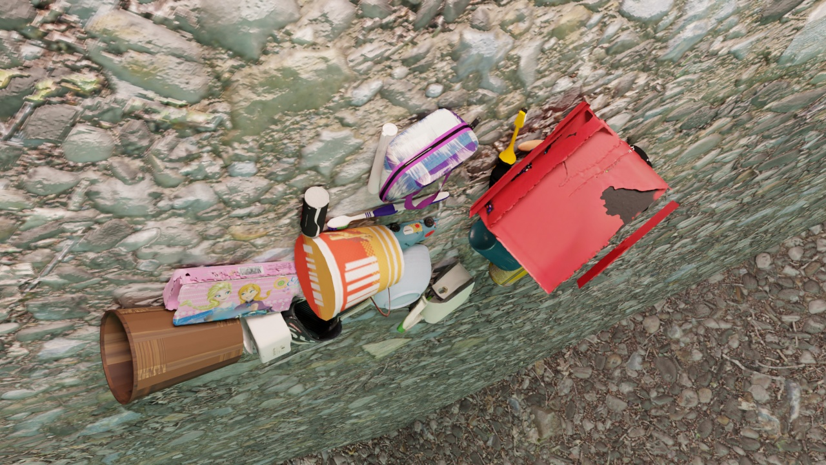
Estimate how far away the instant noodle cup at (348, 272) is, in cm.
85.6
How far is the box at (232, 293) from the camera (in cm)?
87.1
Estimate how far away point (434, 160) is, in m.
0.708
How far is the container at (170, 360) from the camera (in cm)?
87.7
